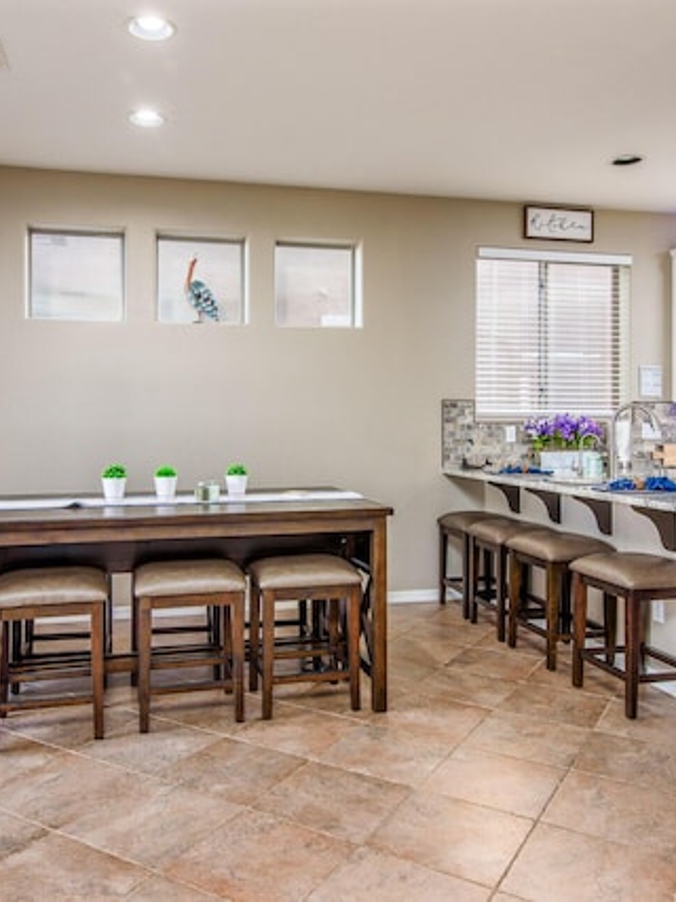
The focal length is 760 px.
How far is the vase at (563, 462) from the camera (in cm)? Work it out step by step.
Opposite edges: (539, 463), (581, 463)
True size ~ 23.5 cm
Size in pixels = 581 - 539 = 42 px
Distance = focal length * true size / size in pixels = 760 * 23.5 / 42 = 425.2 cm
